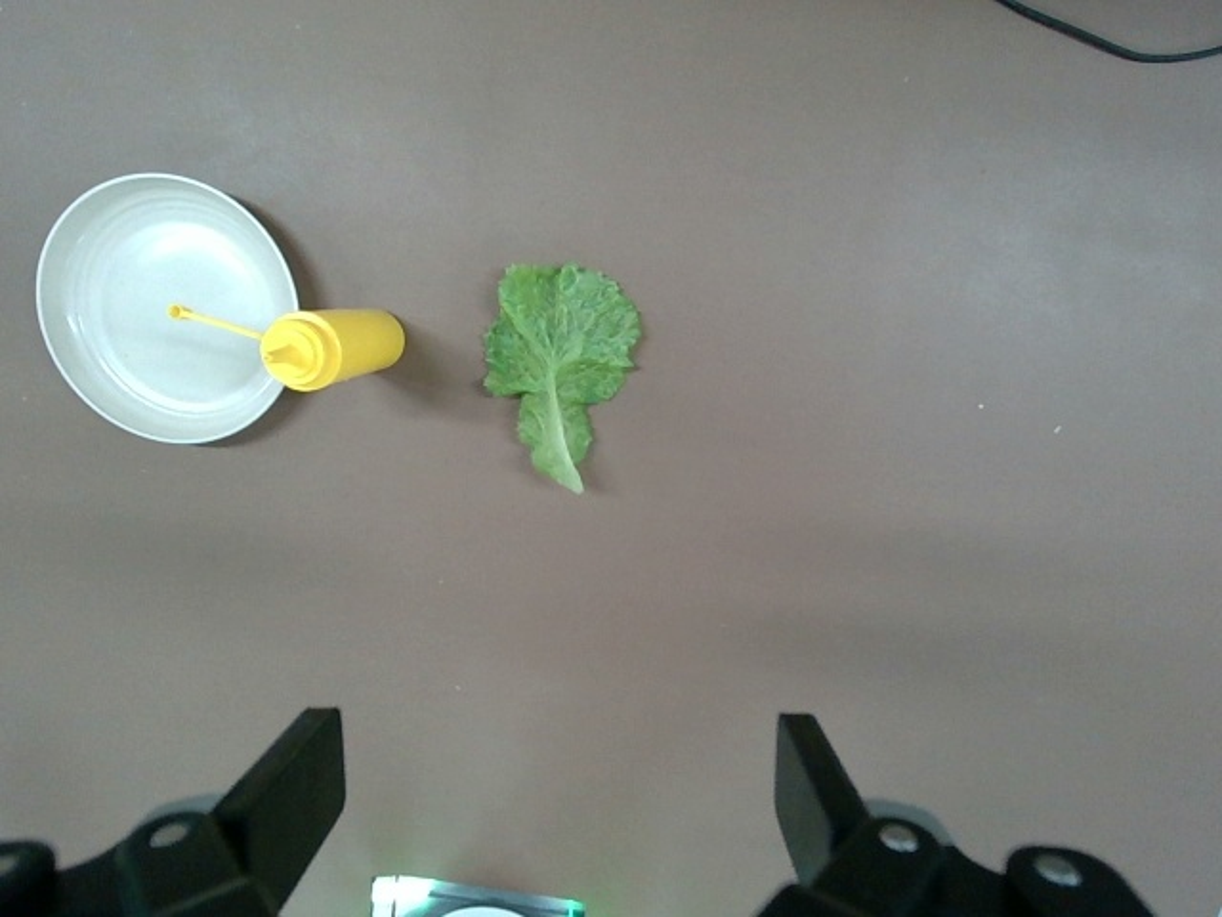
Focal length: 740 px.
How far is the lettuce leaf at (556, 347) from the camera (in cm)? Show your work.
Real size ≈ 13.9 cm
Edges: (520, 439), (588, 270)
Apparent size = √((588 − 520)² + (439 − 270)²) = 182 px
Distance from the camera = focal length × real size / apparent size = 740 × 13.9 / 182 = 56.5 cm
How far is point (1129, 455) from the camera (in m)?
0.586
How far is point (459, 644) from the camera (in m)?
0.626
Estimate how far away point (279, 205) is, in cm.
55.8
